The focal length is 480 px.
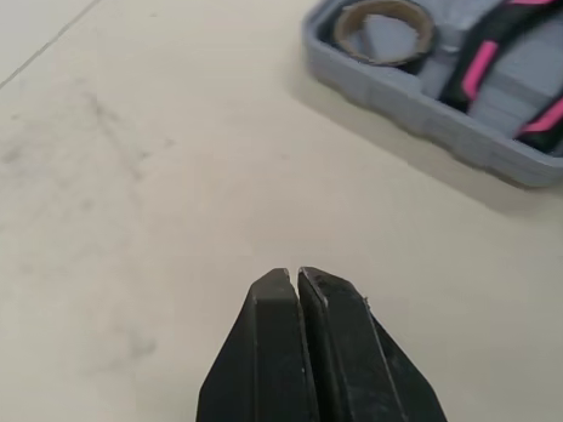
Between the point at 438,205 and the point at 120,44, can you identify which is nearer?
the point at 438,205

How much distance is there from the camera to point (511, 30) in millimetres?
198

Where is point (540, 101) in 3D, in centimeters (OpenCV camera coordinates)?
(9.8, -4.2, 18.7)

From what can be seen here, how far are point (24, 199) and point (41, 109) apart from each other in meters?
0.05

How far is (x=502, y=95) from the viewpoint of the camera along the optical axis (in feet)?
0.62

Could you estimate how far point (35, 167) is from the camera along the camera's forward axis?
20.3cm

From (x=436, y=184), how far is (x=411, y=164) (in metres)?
0.01

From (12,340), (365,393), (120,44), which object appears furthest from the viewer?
(120,44)

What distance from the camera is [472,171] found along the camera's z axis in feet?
0.60

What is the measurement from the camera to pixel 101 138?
20.8cm

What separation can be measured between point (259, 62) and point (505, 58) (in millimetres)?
102

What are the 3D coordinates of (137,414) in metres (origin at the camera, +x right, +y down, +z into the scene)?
(-0.048, 0.068, 0.152)

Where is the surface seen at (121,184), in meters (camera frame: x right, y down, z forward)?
(-0.067, -0.011, 0.196)

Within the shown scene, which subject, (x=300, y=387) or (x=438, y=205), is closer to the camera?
(x=300, y=387)

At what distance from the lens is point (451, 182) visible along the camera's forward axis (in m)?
0.18

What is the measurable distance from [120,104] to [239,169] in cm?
6.9

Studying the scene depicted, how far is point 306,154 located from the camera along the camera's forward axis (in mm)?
194

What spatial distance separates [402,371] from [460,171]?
0.439 feet

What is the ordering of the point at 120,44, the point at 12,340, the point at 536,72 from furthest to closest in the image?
the point at 120,44
the point at 536,72
the point at 12,340

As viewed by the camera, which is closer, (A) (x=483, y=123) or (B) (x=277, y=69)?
(A) (x=483, y=123)

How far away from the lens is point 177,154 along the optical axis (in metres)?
0.20

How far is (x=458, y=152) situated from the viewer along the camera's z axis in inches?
7.22

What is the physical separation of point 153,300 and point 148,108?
0.09 m
